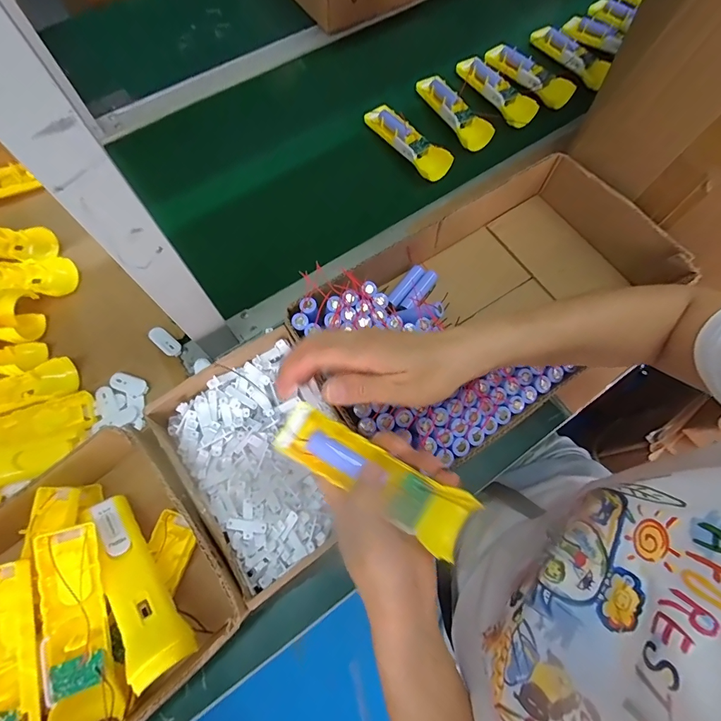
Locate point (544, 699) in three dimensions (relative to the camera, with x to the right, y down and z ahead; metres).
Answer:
(0.105, 0.194, 0.224)

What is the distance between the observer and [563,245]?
53.4 cm

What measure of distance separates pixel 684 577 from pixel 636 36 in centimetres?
57.0

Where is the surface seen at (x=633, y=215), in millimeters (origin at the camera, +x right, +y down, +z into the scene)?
(322, -171, 463)

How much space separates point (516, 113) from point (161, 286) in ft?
1.901

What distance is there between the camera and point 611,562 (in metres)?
0.254

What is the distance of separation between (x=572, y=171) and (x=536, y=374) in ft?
0.924

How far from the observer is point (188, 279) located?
0.362 m

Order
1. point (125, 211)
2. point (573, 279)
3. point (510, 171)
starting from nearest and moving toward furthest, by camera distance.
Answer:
1. point (125, 211)
2. point (573, 279)
3. point (510, 171)

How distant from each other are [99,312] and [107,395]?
14.7 cm

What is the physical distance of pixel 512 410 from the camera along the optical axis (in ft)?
1.305

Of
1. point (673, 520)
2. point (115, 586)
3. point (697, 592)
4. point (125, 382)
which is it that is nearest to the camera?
point (697, 592)

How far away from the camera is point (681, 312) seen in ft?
1.073

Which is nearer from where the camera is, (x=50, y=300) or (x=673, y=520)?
(x=673, y=520)

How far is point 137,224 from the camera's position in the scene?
281mm

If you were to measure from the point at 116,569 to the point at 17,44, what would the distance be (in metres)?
0.373

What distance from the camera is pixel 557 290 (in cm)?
50.7

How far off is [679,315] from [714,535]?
18.7 centimetres

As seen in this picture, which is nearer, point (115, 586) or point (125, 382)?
point (115, 586)

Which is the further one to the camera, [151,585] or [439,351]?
[151,585]

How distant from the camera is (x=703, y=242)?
44.8 centimetres

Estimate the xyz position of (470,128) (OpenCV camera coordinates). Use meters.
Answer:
(0.169, -0.357, 0.601)

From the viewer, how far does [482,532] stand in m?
0.477
